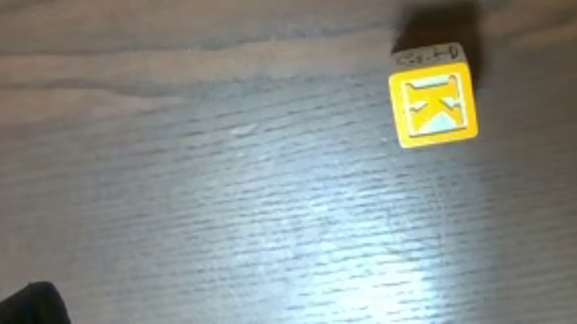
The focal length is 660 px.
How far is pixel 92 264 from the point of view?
332 mm

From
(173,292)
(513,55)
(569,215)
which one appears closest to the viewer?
(513,55)

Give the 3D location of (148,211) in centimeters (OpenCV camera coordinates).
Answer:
(-6.2, 2.1, 31.5)

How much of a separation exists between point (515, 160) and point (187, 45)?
0.487 ft

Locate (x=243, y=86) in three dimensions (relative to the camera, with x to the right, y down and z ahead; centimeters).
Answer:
(-1.8, -3.3, 28.3)

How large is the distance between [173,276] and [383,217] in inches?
4.10

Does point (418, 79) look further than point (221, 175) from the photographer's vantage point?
No

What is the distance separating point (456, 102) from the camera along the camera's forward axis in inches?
9.42

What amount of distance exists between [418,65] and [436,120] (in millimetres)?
22

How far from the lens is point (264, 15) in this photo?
0.269 meters

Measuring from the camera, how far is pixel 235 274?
1.057ft

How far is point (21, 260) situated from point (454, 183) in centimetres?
20.7

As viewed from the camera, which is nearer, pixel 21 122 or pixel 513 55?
pixel 513 55

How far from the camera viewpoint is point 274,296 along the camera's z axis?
324mm

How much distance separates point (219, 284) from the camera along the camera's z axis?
32.6 cm

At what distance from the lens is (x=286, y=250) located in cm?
31.3

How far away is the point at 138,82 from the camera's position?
290mm

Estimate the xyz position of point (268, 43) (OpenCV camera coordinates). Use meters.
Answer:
(-0.008, -0.049, 0.274)

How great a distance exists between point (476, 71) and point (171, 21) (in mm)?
129

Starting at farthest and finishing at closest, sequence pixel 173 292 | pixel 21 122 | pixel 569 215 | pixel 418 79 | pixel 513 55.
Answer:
pixel 173 292
pixel 21 122
pixel 569 215
pixel 513 55
pixel 418 79

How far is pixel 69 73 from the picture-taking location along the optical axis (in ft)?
0.963

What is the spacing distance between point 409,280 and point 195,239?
101 mm

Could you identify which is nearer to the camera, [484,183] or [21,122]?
[484,183]
